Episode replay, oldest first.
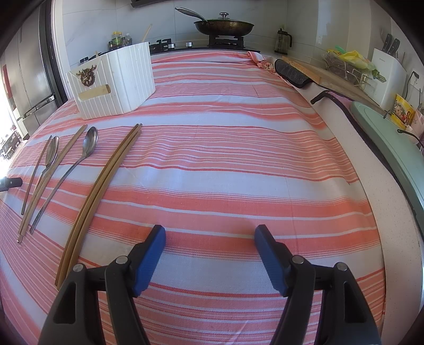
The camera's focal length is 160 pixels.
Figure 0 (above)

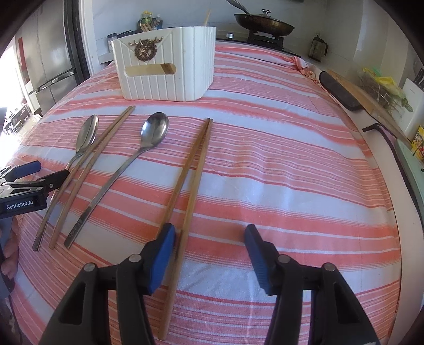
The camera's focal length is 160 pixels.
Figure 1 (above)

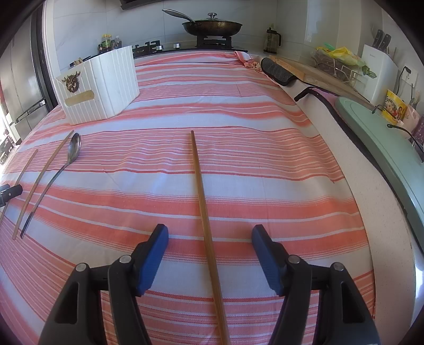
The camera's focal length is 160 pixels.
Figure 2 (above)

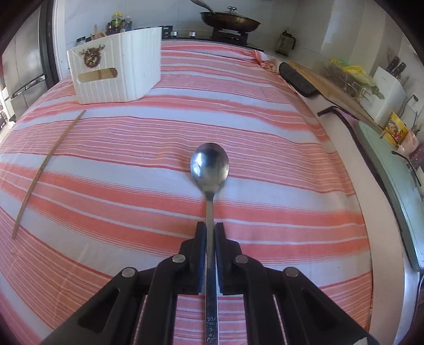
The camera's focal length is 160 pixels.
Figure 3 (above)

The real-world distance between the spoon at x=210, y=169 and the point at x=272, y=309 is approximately 12cm.
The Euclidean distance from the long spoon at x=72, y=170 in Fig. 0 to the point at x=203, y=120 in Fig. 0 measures 20cm.
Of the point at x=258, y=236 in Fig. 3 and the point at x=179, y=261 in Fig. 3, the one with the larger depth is the point at x=258, y=236 in Fig. 3.
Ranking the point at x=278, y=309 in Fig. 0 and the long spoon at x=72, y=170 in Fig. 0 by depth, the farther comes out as the long spoon at x=72, y=170 in Fig. 0.
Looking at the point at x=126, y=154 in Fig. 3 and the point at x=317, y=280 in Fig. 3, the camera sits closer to the point at x=317, y=280 in Fig. 3.
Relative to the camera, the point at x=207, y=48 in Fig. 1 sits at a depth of 19cm.
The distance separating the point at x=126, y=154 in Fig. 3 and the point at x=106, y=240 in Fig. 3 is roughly 9cm.
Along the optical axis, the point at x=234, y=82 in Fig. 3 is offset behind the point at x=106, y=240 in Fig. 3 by 20cm.
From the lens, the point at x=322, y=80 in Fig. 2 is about 20cm away.
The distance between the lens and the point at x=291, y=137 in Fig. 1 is 19cm.
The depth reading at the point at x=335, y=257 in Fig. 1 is 10cm.
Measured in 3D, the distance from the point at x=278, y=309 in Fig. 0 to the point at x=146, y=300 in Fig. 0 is 9cm.
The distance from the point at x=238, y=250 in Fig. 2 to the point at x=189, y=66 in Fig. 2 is 59cm.
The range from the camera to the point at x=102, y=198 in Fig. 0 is 14cm.
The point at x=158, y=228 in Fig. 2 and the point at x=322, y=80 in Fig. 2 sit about 34cm from each other.
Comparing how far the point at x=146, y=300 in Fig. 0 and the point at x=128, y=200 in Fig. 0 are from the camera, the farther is the point at x=128, y=200 in Fig. 0.
